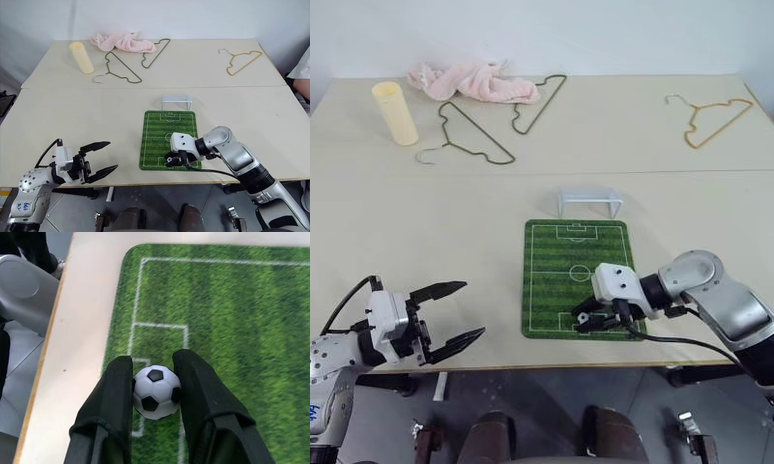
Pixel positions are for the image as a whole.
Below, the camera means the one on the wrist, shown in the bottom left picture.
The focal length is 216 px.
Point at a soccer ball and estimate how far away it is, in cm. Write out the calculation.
Location: (156, 390)
Edges: (156, 365), (156, 419)
Span in the image = 419 - 365 = 54 px
Physical span ≈ 2.1 cm
Depth = focal length · physical span / span in the image = 216 · 2.1 / 54 = 8.4 cm
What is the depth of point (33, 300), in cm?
32.1
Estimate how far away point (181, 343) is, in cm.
11.5
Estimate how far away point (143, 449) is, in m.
0.096
